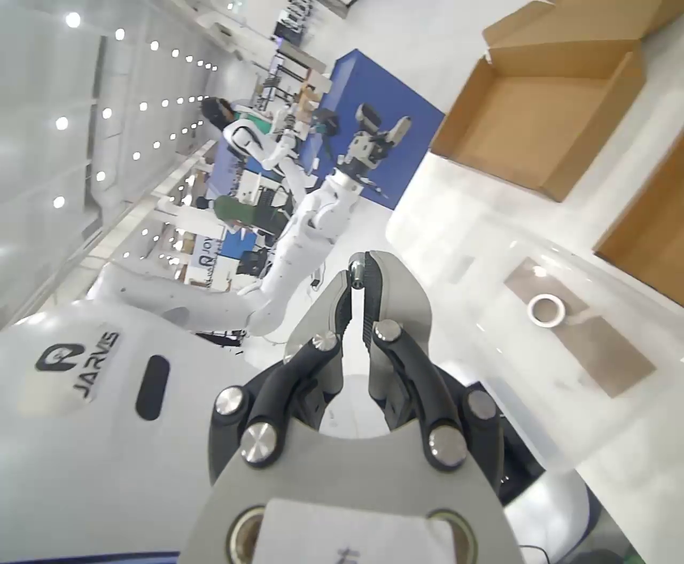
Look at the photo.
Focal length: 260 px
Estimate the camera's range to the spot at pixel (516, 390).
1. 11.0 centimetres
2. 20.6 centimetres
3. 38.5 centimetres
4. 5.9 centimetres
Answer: 3. 38.5 centimetres
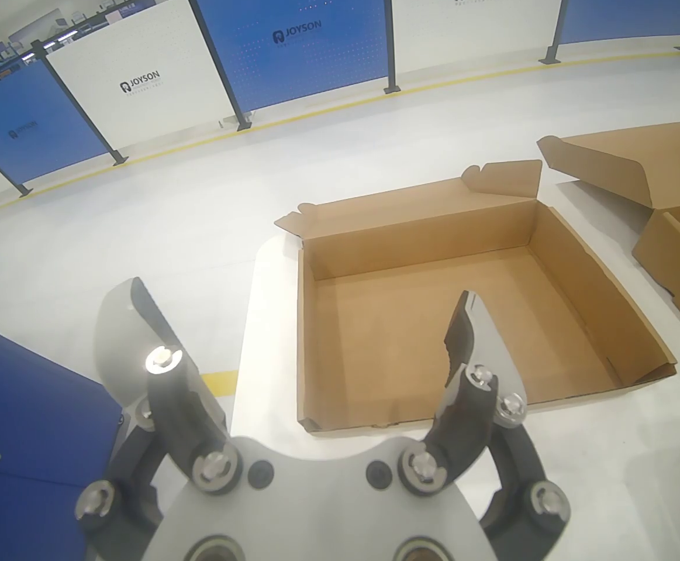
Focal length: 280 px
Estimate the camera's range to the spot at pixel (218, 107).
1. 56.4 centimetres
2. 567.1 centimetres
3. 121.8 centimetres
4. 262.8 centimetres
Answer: 4. 262.8 centimetres
